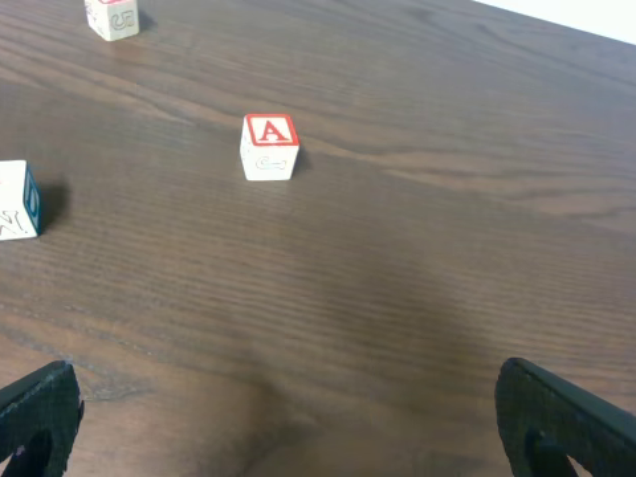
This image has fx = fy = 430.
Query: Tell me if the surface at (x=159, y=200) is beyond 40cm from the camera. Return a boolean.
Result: False
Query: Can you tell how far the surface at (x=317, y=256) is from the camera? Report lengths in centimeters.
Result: Around 25.3cm.
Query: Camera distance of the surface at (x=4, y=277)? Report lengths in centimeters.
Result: Around 19.8cm.
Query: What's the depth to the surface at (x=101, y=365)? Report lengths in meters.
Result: Around 0.187m.
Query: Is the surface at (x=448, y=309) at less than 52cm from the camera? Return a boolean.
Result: True
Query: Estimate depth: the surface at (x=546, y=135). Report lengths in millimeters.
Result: Around 392mm.
